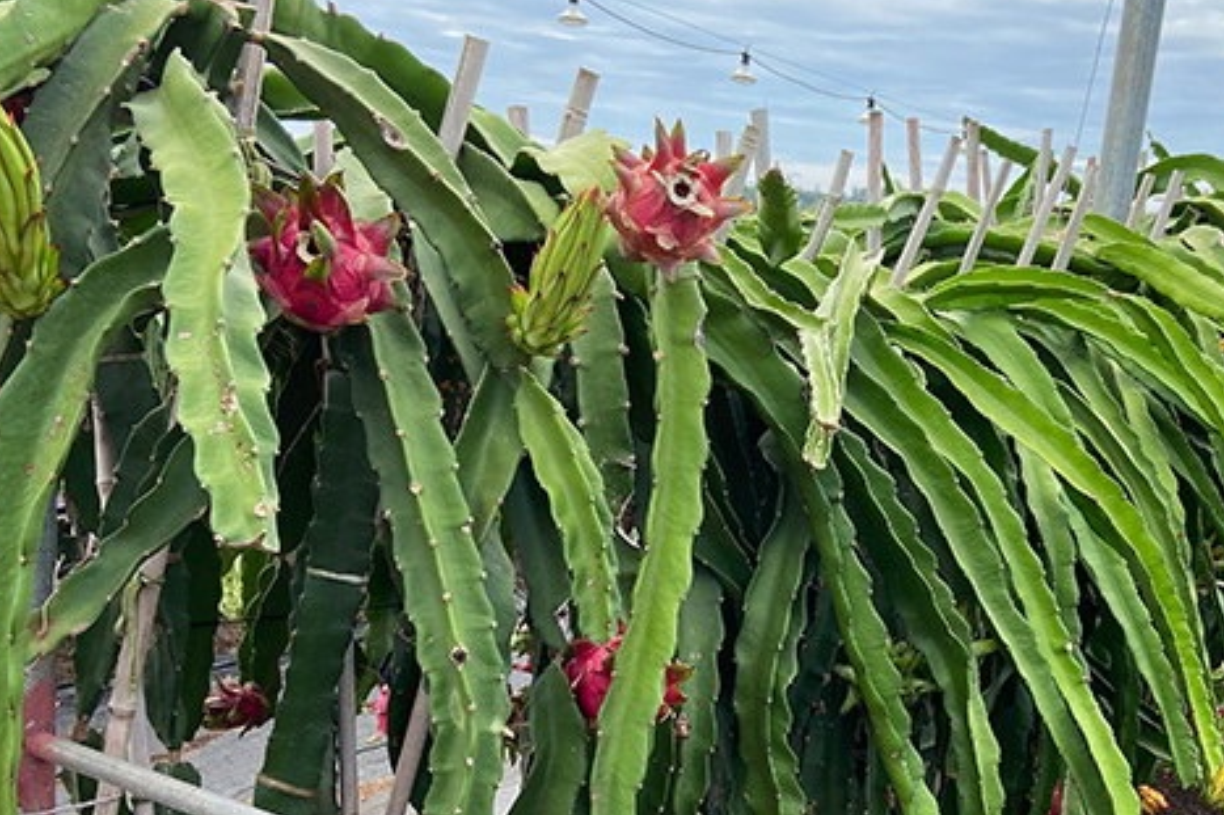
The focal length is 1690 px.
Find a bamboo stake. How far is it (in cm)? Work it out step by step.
Pixel: (926, 213)
Opposite edges: (897, 284), (957, 134)
Size in pixels = sqrt((957 - 897)^2 + (284 - 134)^2) = 162 px
Real size: about 19.7 cm
Depth = focal length * real size / size in pixels = 1690 * 19.7 / 162 = 205.5 cm
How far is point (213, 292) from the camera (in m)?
1.15
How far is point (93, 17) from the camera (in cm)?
127.6
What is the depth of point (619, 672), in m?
1.42
